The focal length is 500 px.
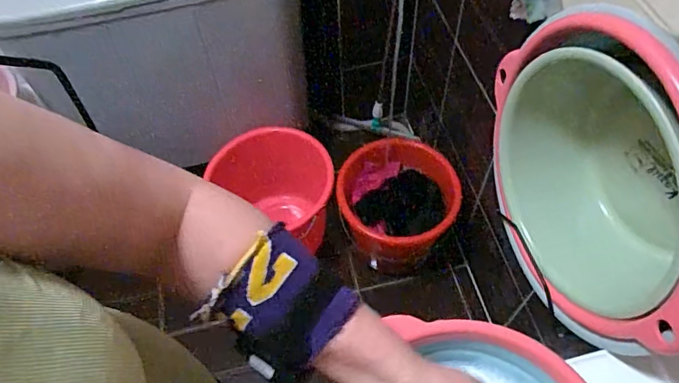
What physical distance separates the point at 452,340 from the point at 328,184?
1.002m

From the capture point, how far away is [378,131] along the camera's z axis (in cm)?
190.3

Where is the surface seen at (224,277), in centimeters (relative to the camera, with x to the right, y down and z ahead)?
(-8.6, 6.5, 37.2)

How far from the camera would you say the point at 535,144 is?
2.417 feet

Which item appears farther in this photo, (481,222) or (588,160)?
(481,222)

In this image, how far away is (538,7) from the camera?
832mm

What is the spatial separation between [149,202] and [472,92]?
125.5cm

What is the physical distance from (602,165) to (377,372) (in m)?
0.495

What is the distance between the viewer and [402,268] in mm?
1454

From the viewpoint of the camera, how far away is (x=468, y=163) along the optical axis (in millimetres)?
1608

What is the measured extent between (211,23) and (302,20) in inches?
11.22

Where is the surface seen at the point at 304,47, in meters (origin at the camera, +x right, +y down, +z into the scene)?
(-0.106, -0.439, 1.510)

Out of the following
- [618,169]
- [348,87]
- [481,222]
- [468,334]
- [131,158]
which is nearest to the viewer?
[131,158]

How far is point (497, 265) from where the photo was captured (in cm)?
136.3

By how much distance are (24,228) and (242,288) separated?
147 mm

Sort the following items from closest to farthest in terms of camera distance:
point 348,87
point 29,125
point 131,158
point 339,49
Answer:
point 29,125 → point 131,158 → point 339,49 → point 348,87

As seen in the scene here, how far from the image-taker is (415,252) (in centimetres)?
143.7

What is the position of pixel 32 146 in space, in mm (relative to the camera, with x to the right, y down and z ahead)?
(-178, -26, 287)

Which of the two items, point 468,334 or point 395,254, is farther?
point 395,254

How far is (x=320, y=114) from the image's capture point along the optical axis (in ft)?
6.045

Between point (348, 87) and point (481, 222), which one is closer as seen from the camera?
point (481, 222)

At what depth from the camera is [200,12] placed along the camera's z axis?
46.71 inches

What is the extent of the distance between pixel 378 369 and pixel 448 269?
3.571 ft
